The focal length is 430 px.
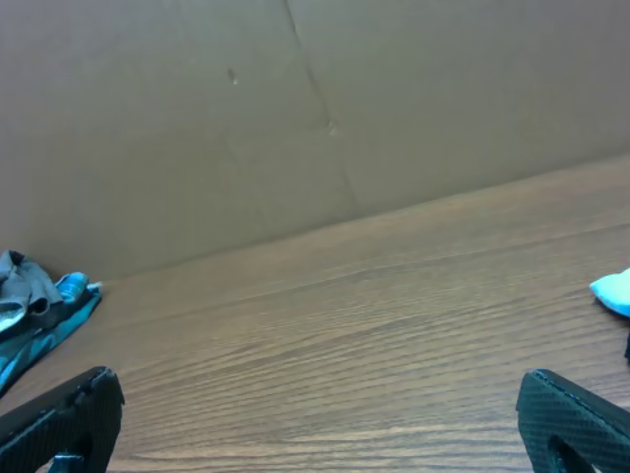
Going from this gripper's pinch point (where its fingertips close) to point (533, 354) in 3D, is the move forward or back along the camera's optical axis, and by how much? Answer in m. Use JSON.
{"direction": "forward", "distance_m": 0.222}

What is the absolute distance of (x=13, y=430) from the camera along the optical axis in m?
0.065

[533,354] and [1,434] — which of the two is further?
[533,354]

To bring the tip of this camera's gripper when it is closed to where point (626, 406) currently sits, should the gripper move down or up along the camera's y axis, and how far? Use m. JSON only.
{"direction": "down", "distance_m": 0.070}

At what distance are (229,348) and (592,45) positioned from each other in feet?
1.833

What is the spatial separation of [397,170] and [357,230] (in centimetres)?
10.4

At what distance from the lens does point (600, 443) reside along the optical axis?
68mm

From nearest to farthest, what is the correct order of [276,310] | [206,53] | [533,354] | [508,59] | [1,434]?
1. [1,434]
2. [533,354]
3. [276,310]
4. [508,59]
5. [206,53]

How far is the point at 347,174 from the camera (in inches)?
24.59

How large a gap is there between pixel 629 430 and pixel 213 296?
55.1 cm

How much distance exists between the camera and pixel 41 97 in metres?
0.620

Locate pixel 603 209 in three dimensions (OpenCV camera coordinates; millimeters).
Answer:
(311, -29, 453)

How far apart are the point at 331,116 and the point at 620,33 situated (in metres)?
0.361

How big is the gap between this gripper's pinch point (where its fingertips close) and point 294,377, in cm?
30.4

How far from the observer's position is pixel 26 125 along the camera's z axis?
2.112 ft

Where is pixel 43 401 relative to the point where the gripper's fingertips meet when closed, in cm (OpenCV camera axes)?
(-4.8, -0.6, -2.1)

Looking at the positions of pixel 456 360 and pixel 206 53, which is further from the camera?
pixel 206 53

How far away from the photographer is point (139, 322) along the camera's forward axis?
58.6cm

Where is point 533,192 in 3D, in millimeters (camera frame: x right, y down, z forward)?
(278, -56, 536)

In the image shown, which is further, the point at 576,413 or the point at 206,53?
the point at 206,53

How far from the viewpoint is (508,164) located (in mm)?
589

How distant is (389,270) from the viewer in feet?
1.614

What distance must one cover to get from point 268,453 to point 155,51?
0.515 metres

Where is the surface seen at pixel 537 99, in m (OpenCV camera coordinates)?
(0.289, -0.178, 0.545)

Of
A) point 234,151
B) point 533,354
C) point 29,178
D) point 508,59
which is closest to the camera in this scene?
point 533,354

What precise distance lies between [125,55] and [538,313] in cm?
58.7

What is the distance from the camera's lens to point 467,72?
1.773 feet
